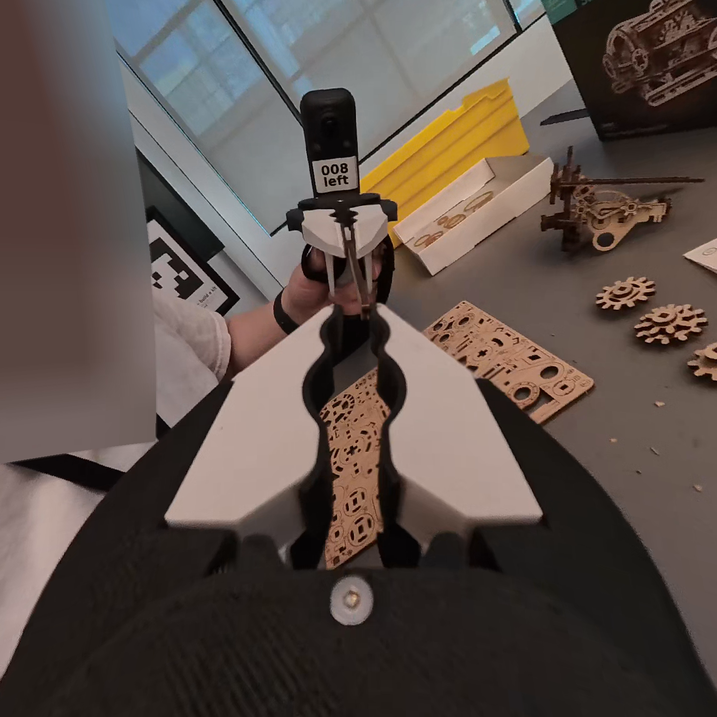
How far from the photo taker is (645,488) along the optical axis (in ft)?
0.505

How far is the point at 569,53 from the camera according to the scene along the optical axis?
1.172 feet

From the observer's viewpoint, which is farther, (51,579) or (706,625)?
(706,625)

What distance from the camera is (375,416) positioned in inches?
11.88

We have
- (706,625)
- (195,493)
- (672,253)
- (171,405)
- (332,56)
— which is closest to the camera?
(195,493)

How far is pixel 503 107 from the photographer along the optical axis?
50.7cm

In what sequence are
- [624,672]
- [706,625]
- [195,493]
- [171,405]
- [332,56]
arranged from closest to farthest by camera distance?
[624,672], [195,493], [706,625], [171,405], [332,56]

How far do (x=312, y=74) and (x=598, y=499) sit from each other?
317.7 cm

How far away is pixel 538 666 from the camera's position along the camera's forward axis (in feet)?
0.153

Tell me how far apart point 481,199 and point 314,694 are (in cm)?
56.9

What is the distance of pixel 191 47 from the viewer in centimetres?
237.5

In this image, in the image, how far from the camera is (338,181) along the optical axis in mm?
338

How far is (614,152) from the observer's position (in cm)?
37.4

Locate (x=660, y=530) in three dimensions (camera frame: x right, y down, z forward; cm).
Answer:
(11.1, 6.2, 14.2)

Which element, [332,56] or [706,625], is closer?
[706,625]

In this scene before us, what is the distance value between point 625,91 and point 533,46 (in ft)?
9.808

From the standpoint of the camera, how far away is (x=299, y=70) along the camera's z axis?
2481 mm

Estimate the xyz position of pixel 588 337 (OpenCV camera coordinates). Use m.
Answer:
(0.139, -0.014, 0.227)

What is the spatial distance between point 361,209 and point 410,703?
0.933 ft

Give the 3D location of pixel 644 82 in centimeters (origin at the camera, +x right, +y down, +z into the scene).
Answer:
(25.1, -24.4, 31.6)

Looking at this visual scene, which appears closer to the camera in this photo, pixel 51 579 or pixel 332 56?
pixel 51 579

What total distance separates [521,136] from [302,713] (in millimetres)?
658

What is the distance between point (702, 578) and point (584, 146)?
18.50 inches
